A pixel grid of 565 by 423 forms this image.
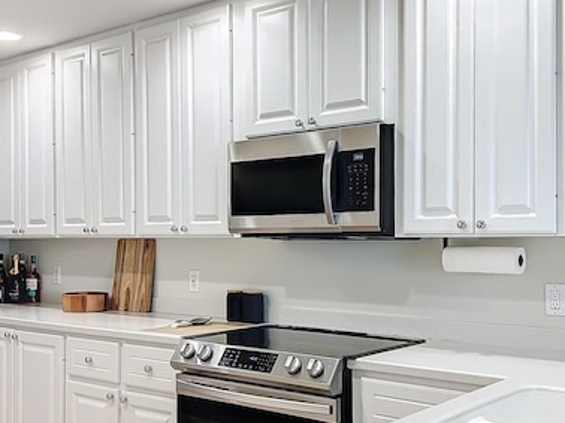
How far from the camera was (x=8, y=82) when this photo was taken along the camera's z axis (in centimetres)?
424

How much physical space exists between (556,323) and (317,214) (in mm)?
961

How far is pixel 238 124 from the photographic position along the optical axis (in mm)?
3142

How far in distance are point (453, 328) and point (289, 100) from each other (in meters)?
1.14

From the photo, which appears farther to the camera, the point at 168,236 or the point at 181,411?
the point at 168,236

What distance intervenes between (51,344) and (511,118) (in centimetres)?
234

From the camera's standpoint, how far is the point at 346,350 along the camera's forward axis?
8.39 ft

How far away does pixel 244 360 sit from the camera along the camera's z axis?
101 inches

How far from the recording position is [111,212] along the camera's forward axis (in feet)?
12.0

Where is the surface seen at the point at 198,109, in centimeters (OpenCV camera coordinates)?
(-39, -47, 329)

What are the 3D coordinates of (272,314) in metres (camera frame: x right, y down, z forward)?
(-0.05, 0.50, 3.39)

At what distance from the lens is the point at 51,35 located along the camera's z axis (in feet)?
12.4

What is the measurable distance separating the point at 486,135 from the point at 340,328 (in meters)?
1.13

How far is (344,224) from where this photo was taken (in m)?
2.67

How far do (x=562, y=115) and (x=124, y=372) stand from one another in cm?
204

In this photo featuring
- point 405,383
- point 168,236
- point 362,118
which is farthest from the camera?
point 168,236

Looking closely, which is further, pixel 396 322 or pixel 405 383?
pixel 396 322

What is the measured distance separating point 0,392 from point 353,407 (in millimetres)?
2162

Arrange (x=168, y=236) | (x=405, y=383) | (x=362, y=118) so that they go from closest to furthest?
(x=405, y=383) → (x=362, y=118) → (x=168, y=236)

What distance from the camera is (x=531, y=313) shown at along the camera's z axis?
8.67ft

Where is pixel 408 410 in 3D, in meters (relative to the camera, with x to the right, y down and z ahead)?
(0.41, 0.64, 2.27)

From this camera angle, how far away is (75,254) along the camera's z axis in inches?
170

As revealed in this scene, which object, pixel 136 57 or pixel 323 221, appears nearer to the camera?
pixel 323 221
